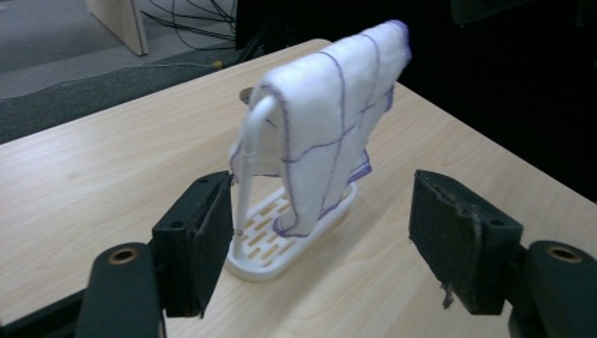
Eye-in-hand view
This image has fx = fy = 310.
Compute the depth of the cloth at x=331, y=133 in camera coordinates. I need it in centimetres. approx. 18.2 centimetres
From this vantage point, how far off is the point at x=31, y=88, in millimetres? approx. 1243 millimetres
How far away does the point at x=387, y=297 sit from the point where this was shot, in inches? approx. 11.5 inches
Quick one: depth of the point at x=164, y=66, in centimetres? approx. 149.8 centimetres
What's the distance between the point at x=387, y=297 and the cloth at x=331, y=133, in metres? approx. 0.194 metres
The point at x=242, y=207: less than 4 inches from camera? no
